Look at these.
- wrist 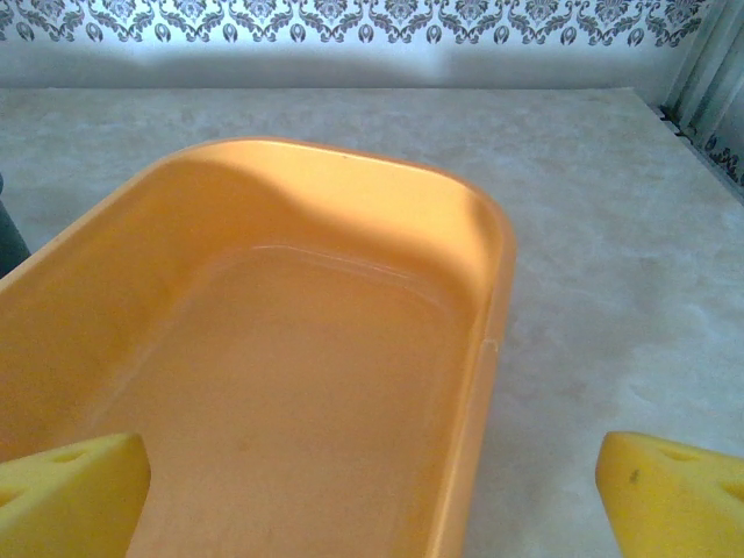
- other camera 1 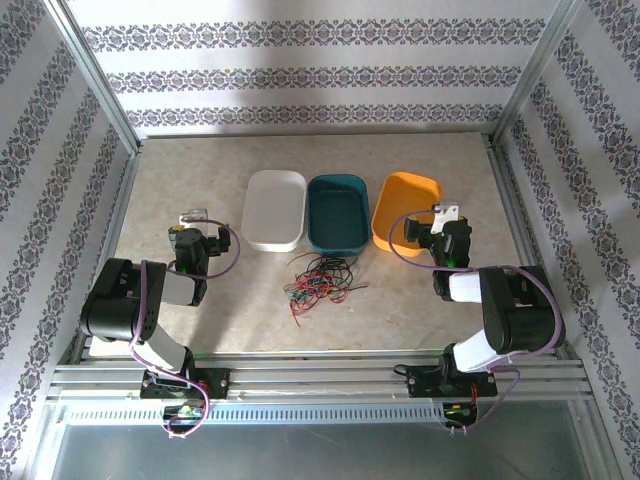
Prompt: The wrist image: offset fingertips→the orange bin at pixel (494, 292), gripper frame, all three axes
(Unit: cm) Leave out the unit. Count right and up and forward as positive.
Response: [+4.1, +0.3, +6.9]

